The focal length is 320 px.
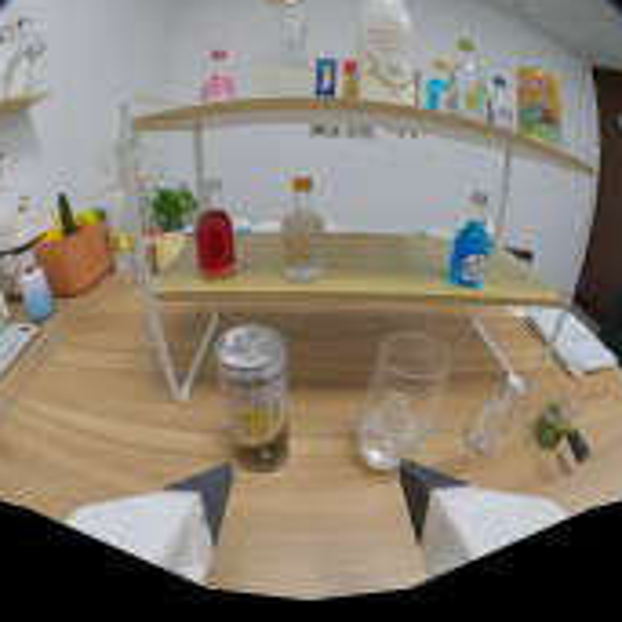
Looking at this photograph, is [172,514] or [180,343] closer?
[172,514]

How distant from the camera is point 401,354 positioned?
28.0cm

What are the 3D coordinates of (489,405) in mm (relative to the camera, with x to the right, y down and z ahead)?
(189, 100, 289)

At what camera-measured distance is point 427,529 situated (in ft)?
0.277

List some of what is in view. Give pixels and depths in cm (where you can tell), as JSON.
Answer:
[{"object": "wooden table", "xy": [103, 416], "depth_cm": 33.0}, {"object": "two-tier wooden shelf", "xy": [358, 285], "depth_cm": 30.1}, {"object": "clear drinking glass", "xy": [401, 401]}, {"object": "yellow label", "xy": [256, 398], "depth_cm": 23.3}]

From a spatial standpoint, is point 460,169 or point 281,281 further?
point 460,169

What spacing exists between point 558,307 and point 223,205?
205.9cm

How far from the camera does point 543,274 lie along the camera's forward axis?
7.375 feet

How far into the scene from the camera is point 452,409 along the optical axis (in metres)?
0.365

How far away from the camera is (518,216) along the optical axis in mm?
2011

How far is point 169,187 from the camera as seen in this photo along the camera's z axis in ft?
6.309

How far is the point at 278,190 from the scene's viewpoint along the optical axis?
197.1 centimetres

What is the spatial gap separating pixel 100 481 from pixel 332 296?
12.58 inches

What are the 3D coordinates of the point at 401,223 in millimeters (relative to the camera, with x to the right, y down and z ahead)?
(628, -605, 2081)

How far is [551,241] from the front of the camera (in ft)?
6.863

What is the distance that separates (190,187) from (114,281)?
150.0cm

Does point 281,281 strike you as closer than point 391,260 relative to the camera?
Yes

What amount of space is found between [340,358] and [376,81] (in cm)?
36.0
